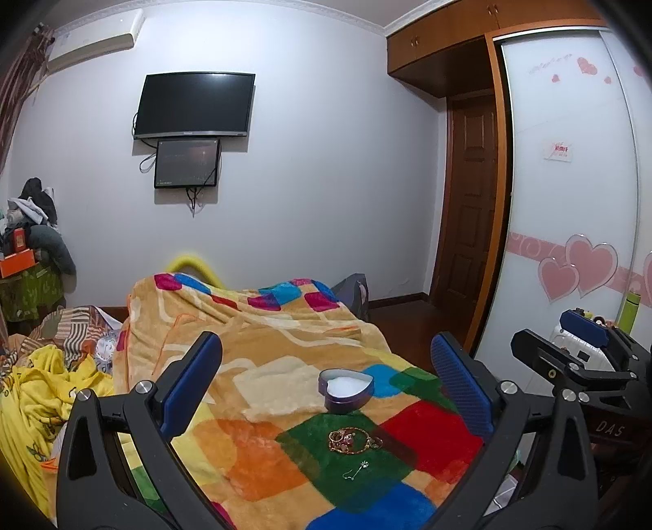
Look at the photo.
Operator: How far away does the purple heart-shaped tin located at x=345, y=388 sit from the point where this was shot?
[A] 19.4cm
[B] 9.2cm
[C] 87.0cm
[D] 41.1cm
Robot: D
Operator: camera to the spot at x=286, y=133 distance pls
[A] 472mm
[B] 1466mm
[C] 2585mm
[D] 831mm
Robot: B
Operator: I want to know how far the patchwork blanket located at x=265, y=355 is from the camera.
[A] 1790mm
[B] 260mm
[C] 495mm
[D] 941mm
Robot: C
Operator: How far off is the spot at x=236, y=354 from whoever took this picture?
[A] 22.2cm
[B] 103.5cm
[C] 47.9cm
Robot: C
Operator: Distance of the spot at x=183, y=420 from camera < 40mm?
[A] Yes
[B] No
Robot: B
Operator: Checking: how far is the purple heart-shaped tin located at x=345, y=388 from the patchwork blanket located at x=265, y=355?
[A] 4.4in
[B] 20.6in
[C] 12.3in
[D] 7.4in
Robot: D
